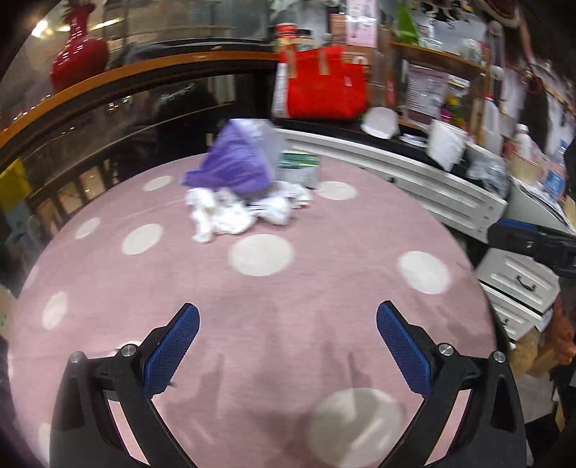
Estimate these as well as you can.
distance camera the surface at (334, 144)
606 mm
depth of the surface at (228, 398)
132 mm
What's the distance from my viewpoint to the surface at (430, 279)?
213 mm
